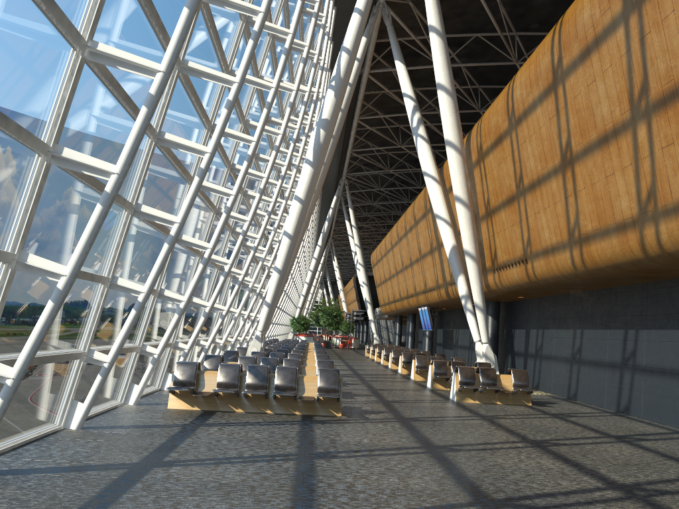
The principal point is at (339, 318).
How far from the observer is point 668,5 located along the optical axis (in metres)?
8.30

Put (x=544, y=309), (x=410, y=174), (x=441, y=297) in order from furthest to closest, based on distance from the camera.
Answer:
(x=410, y=174), (x=441, y=297), (x=544, y=309)

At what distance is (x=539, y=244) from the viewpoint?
14.3 meters

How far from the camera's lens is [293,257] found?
20282mm

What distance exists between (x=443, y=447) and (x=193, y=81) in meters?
7.06

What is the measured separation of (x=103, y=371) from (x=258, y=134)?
5.50m

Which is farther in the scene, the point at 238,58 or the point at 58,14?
the point at 238,58

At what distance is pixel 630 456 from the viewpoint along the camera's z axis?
8486 millimetres

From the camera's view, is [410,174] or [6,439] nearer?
[6,439]

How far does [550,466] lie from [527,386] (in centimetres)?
727

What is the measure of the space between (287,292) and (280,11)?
2483cm

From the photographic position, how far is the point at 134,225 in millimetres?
8974

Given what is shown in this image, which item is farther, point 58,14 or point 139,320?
point 139,320

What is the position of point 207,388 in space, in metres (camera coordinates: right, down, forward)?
(-2.50, 1.33, 11.06)

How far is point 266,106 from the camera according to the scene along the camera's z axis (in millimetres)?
11307

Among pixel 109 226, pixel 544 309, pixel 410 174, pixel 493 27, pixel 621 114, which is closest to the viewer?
pixel 109 226

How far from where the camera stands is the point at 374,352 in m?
35.3

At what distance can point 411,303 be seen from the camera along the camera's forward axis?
33426mm

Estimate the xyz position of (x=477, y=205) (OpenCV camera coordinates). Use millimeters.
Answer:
(4324, -3547, 18371)

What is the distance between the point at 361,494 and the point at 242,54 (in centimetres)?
987

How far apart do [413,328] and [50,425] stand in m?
33.4

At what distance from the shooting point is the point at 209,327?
727 inches

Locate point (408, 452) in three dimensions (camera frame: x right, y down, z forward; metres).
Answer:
(0.95, 1.84, 8.00)
